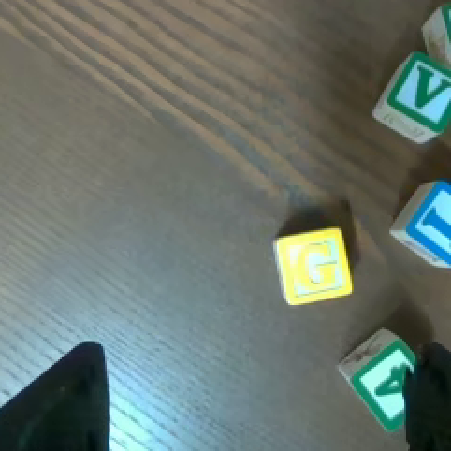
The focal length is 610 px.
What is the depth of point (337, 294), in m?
0.271
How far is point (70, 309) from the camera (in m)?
0.297
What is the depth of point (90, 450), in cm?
8.5
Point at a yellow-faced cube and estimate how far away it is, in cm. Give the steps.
Position in the image: (309, 253)
Edges: (306, 232), (320, 300)
Size in the image = √((320 - 306)² + (300 - 232)²) = 69 px
True size ≈ 3.1 cm
Distance from the camera = focal length · true size / size in the image = 610 · 3.1 / 69 = 27.4 cm
